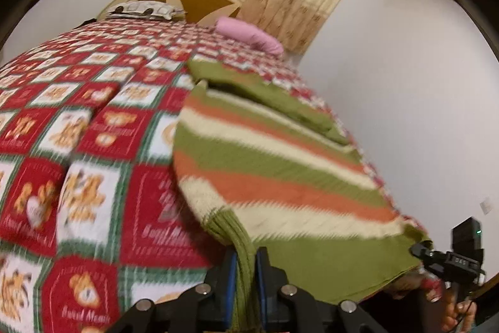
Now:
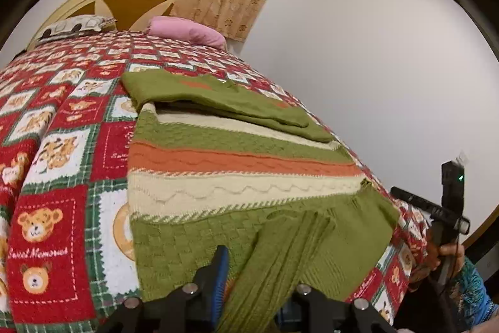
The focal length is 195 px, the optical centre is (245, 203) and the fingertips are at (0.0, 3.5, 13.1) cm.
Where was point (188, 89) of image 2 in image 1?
[234, 78]
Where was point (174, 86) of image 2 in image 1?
[224, 74]
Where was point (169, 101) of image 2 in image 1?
[218, 84]
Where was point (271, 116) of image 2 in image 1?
[294, 112]
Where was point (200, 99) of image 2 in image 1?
[240, 87]
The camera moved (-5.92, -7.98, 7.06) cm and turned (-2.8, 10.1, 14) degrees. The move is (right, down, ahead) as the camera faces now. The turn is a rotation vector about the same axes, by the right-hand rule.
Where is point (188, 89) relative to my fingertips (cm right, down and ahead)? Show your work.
Match in image 1: (234, 78)
Lens distortion: significant, but it mostly cancels in the depth
Corrected for the turn = (234, 78) rotated by (2.8, -10.1, -14) degrees = (164, 70)
Shift in x = 164 - 188 = -24 px
Pixels from centre = 164 - 245 = -81 px
Depth = (focal length · move right - pixels from centre · move ahead) / shift = (195 · (-5.92) - (-81) · 7.06) / (-24) = (-1154.4 - (-571.86)) / (-24) = -582.54 / (-24) = 24.3 cm
Right of the camera ≈ -8.5 cm
Down from the camera ≈ -16.8 cm
Offset = (right, down, depth) - fingertips = (-8.5, -16.8, 24.3) - (0.0, 3.5, 13.1) = (-8.5, -20.3, 11.2) cm
Would closing now pinch that exact spot? no
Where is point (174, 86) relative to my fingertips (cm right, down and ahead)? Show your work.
Match in image 1: (224, 74)
Lens distortion: significant, but it mostly cancels in the depth
Corrected for the turn = (224, 74) rotated by (2.8, -10.1, -14) degrees = (152, 67)
Shift in x = 152 - 174 = -22 px
Pixels from centre = 152 - 245 = -93 px
Depth = (focal length · move right - pixels from centre · move ahead) / shift = (195 · (-5.92) - (-93) · 7.06) / (-22) = (-1154.4 - (-656.58)) / (-22) = -497.82 / (-22) = 22.6 cm
Right of the camera ≈ -10.1 cm
Down from the camera ≈ -16.5 cm
Offset = (right, down, depth) - fingertips = (-10.1, -16.5, 22.6) - (0.0, 3.5, 13.1) = (-10.1, -20.0, 9.5) cm
Would closing now pinch that exact spot? no
